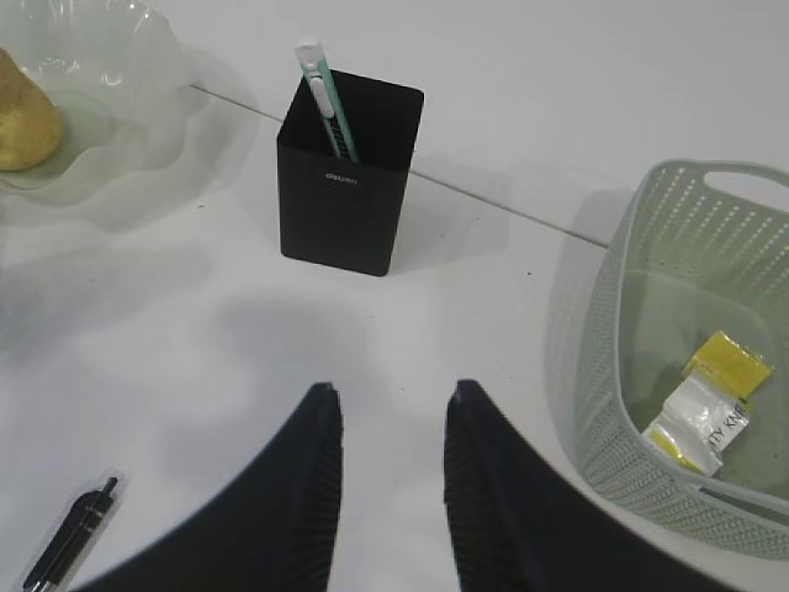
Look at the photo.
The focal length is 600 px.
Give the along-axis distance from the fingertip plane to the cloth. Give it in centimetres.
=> Cloth not visible.
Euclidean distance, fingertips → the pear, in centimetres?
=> 38.6 cm.
